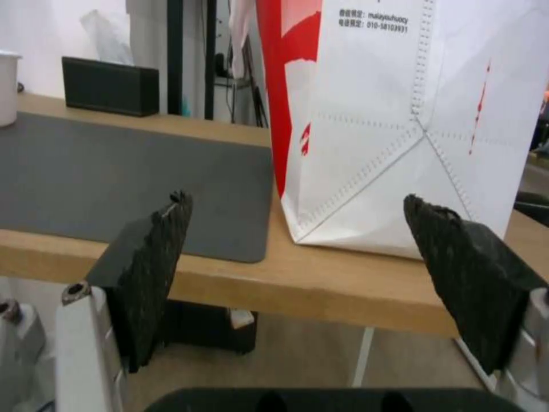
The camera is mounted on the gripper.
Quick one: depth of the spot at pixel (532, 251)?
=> Relative to the camera, the spot at pixel (532, 251) sits at a depth of 0.342 m.
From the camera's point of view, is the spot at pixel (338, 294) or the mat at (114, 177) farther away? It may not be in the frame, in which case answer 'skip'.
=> As for the mat at (114, 177) and the spot at pixel (338, 294), the farther away is the mat at (114, 177).
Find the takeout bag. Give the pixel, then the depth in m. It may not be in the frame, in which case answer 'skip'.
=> (401, 126), 0.243 m
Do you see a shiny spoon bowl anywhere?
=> no
